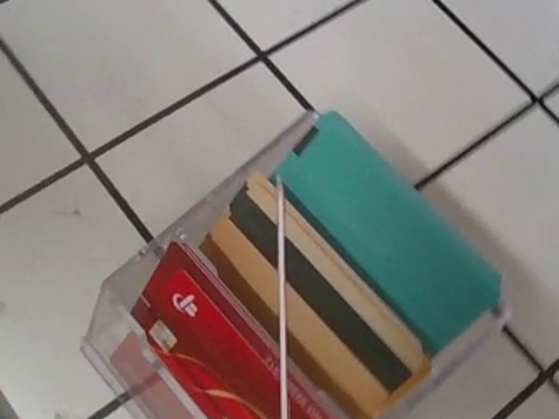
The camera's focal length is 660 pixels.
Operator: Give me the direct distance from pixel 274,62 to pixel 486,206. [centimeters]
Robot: They're about 12.4 centimeters apart.
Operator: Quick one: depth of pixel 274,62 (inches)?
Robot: Depth: 13.1 inches.
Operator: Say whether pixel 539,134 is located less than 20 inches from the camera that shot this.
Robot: yes
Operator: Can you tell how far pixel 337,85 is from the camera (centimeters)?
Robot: Depth: 33.1 centimeters.
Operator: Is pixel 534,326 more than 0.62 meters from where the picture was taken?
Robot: no
